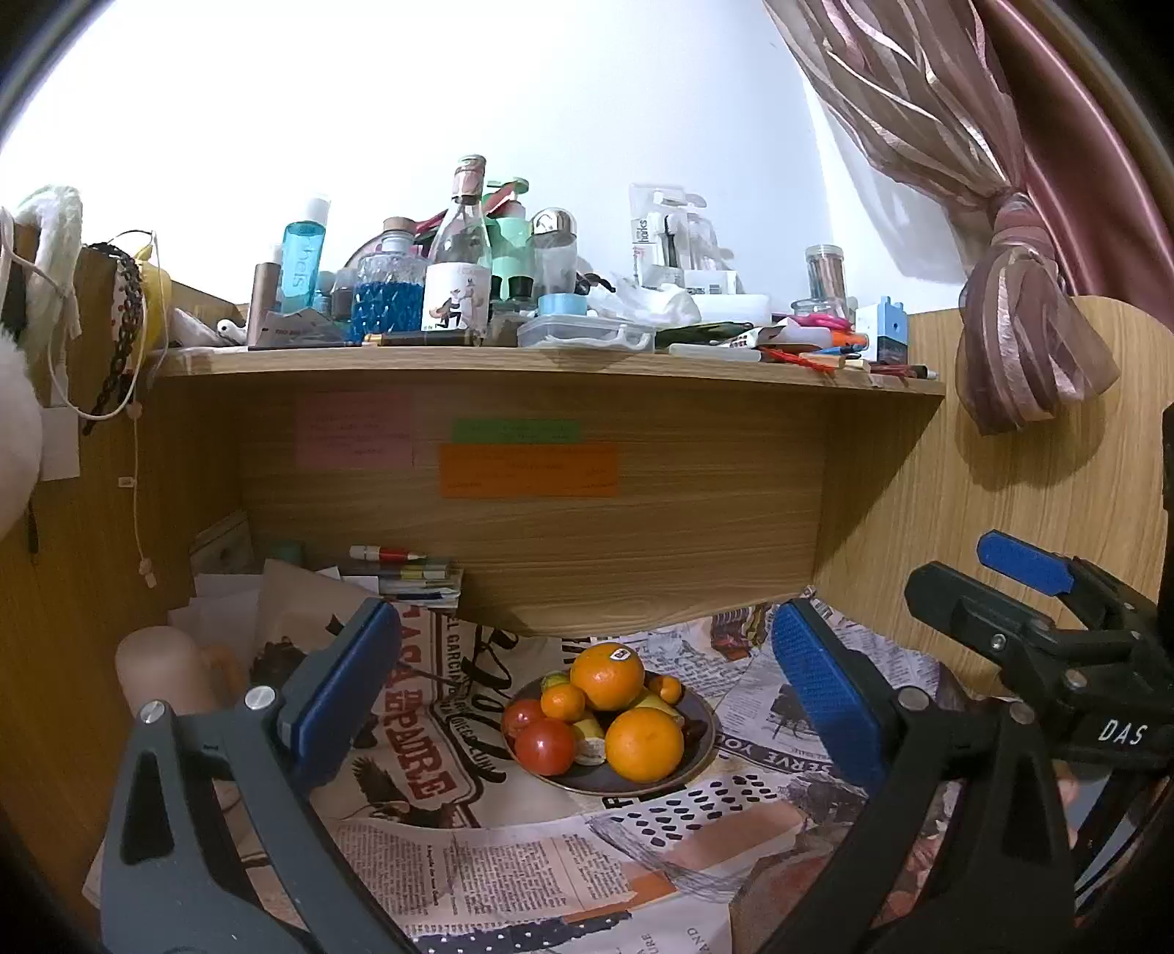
How wide should I open the fingers to get around the sticker seen at 483,472? Roughly is fine. Spell it out. six centimetres
How far is the sticker seen at 483,472 from me, looking through this camera? Roughly is fine. Spell it out. fifty centimetres
Checking: how far is the orange seen at 605,671 from my camera right now? Roughly is fine. Spell it out. thirty-six centimetres
How far back from the lens is the dark plate seen at 588,780? Roughly is fine. Spell it out. thirty centimetres
Guess the length of the sticker seen at 483,472. Roughly is fine. Spell it out. twenty-one centimetres
